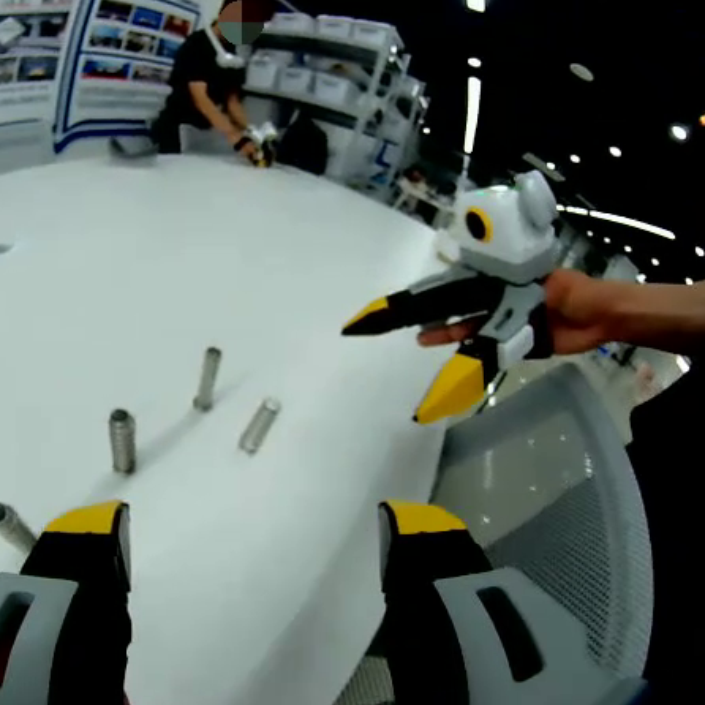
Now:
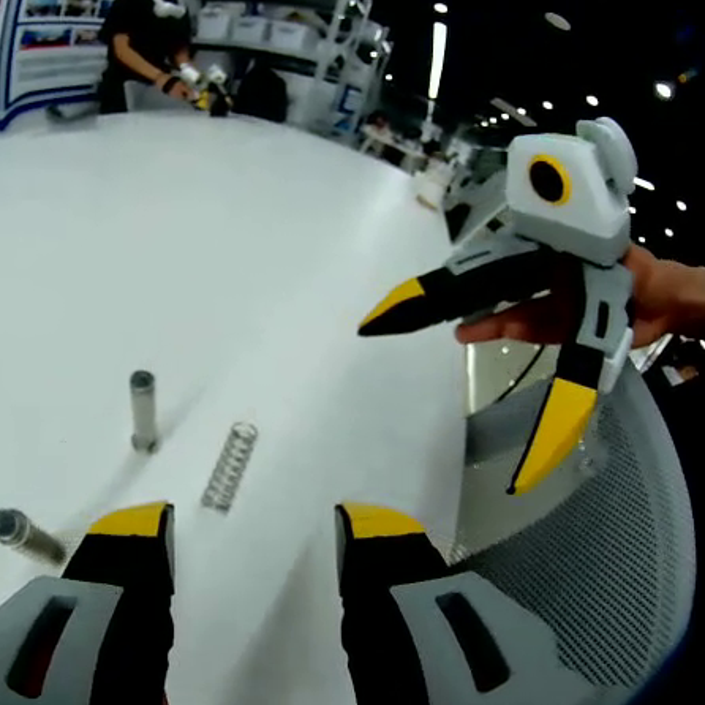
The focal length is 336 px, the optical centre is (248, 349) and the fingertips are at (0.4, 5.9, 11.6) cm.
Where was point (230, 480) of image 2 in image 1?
[258, 434]
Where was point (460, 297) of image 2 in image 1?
[418, 311]
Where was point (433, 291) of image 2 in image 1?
[395, 305]
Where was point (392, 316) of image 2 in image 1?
[365, 323]
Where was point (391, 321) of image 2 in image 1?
[363, 326]
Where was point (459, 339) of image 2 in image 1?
[420, 343]
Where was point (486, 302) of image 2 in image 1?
[438, 315]
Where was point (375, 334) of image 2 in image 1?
[353, 334]
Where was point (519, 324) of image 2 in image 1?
[465, 331]
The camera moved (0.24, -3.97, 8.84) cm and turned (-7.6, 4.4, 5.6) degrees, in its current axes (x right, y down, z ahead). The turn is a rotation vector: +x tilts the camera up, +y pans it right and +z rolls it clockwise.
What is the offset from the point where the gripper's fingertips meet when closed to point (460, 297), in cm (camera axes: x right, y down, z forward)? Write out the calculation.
In image 1: (418, 311)
Lens distortion: too large to triangulate
Estimated depth ≈ 16.4 cm
Right of the camera ≈ 12.2 cm
Down from the camera ≈ -3.0 cm
From the fingertips = (right, down, depth) - fingertips = (12.2, -3.0, 16.4) - (0.4, 5.9, 11.6) = (11.8, -8.9, 4.8) cm
Between the fingers? no
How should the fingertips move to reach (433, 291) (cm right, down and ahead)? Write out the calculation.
In image 1: (395, 305)
Lens distortion: too large to triangulate
Estimated depth ≈ 16.9 cm
Right of the camera ≈ 10.6 cm
Down from the camera ≈ -3.3 cm
From the fingertips = (right, down, depth) - fingertips = (10.6, -3.3, 16.9) - (0.4, 5.9, 11.6) = (10.2, -9.2, 5.3) cm
Between the fingers? no
